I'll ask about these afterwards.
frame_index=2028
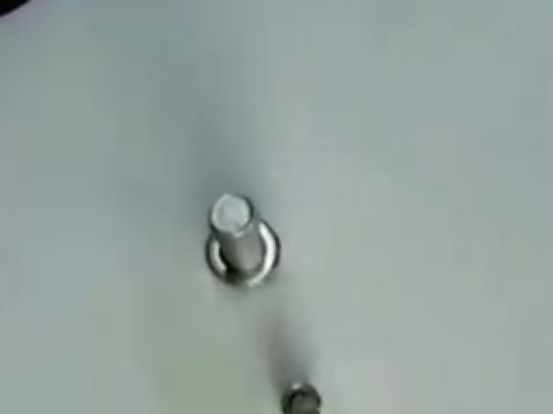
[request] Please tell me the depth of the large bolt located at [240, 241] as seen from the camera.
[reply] 15.1 cm.
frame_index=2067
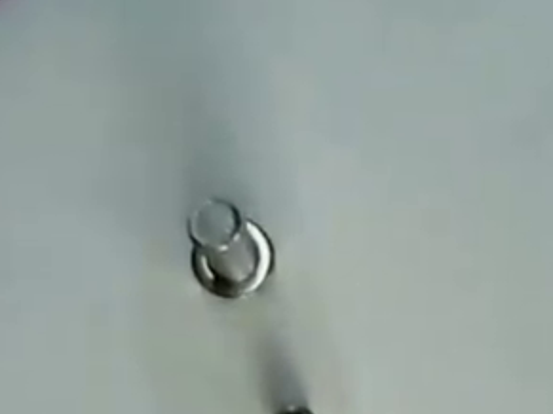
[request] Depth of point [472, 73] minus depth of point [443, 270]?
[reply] 4.5 cm.
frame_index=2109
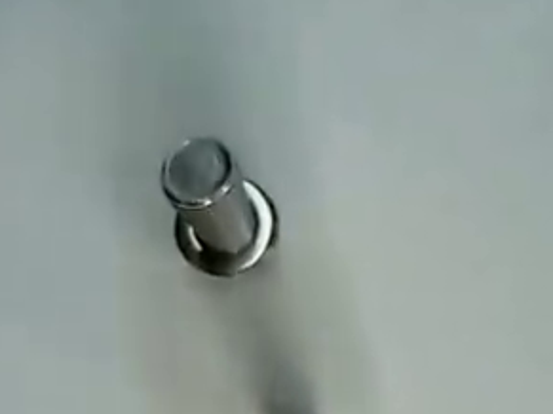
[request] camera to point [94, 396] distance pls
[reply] 13.5 cm.
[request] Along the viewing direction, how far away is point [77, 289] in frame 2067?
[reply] 18.5 cm.
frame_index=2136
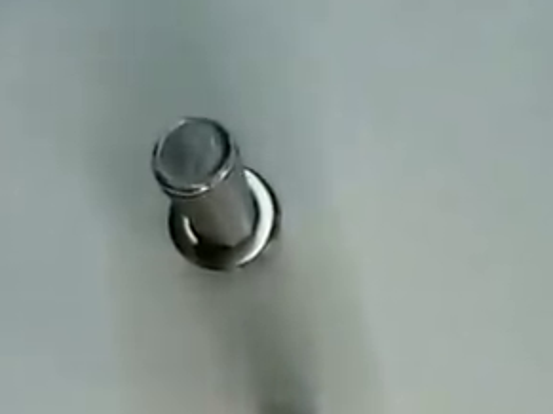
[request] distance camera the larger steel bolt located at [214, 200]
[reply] 8.7 cm.
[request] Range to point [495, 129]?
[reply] 15.7 cm.
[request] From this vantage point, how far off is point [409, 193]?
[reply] 14.8 cm.
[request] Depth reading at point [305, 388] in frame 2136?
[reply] 12.7 cm.
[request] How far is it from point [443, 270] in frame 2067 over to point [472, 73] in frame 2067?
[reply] 13.5 cm.
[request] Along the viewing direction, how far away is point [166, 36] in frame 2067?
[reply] 24.2 cm.
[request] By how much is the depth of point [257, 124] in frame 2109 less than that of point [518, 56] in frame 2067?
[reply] 6.9 cm.
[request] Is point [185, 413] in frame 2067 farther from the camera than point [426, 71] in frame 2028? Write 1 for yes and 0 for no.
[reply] 0
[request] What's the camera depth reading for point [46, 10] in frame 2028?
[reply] 30.3 cm.
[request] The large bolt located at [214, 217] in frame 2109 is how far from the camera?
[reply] 9.9 cm.
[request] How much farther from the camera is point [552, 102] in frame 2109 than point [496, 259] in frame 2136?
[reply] 3.5 cm.
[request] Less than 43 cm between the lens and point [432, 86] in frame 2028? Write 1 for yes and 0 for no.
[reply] 1
